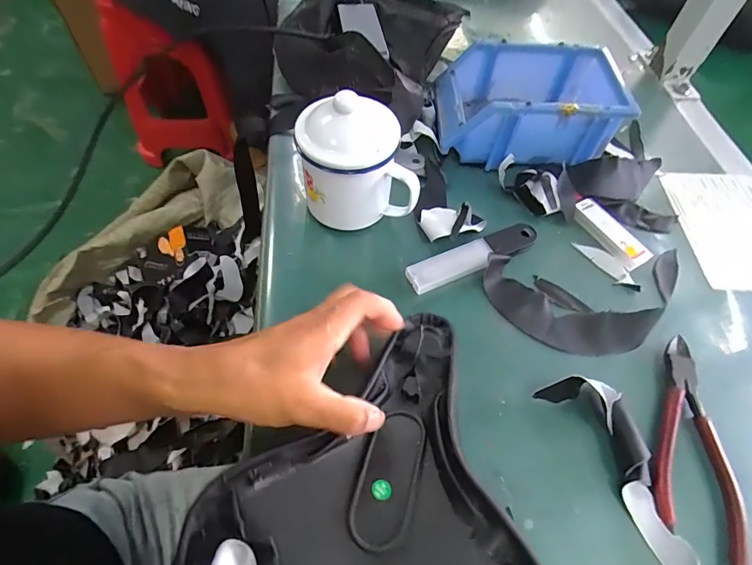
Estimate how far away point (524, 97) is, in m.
0.41
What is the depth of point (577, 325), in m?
0.35
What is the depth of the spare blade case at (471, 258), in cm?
38.1
